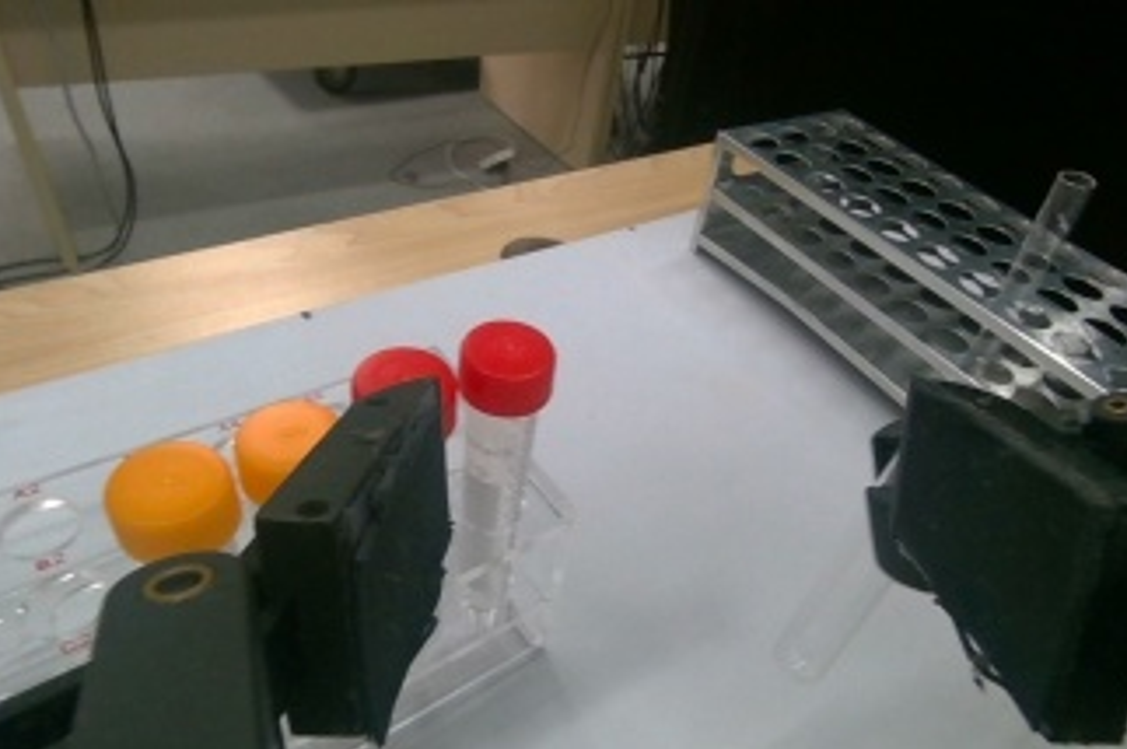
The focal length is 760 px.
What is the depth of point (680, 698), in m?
0.250
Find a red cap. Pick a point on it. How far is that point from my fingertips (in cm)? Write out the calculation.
Where the fingertips would meet: at (661, 433), depth ~ 11.2 cm
Red cap: at (505, 348), depth ~ 16.4 cm
Ahead = object depth - fingertip depth = 16.4 - 11.2 = 5.2 cm
Right of the fingertips ~ -2.9 cm
Down from the fingertips ~ -1.7 cm
Total distance = sqrt(ahead**2 + right**2 + down**2) = sqrt(5.2**2 + (-2.9)**2 + (-1.7)**2) = 6.2 cm
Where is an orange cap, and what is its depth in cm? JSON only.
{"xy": [169, 484], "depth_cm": 13.1}
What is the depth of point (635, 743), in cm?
23.7
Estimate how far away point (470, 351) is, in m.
0.162
